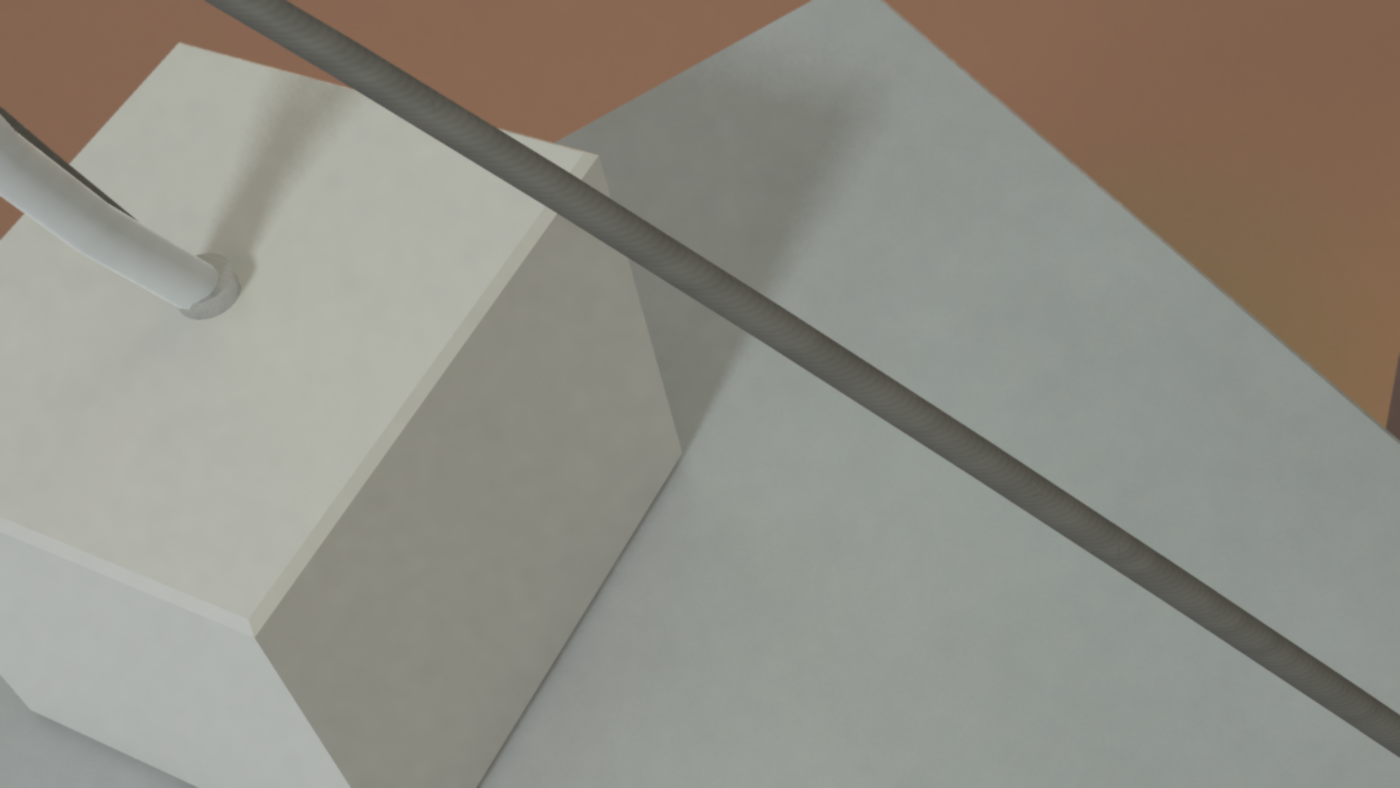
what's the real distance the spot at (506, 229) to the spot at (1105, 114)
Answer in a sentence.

The segment joining the spot at (506, 229) and the spot at (1105, 114) has a length of 123.3 centimeters.

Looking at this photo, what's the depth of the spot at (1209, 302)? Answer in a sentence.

The distance from the camera to the spot at (1209, 302) is 50.0 centimeters.

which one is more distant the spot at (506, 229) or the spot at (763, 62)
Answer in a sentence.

Between the spot at (506, 229) and the spot at (763, 62), the more distant from the lens is the spot at (763, 62).

